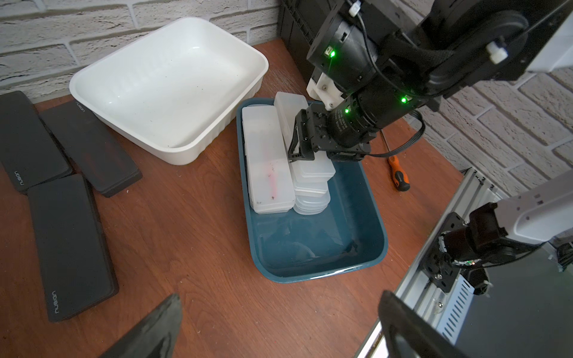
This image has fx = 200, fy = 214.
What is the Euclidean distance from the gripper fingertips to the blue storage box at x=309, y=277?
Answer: 0.243 metres
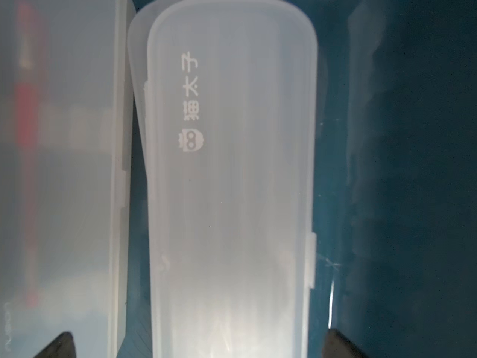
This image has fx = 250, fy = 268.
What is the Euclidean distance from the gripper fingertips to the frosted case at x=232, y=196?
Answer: 0.058 metres
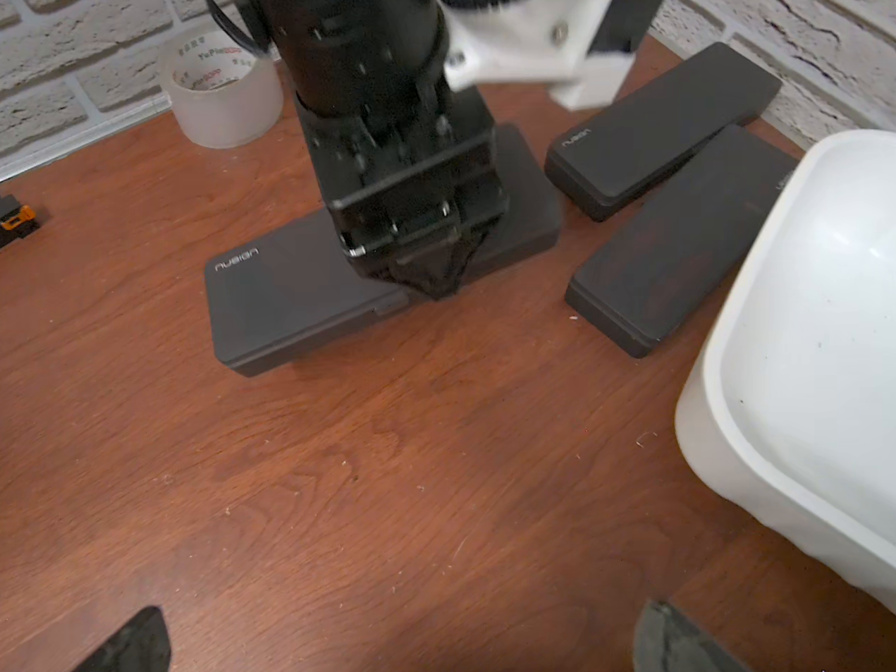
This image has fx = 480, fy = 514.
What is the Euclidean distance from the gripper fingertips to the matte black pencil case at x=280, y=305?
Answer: 0.205 metres
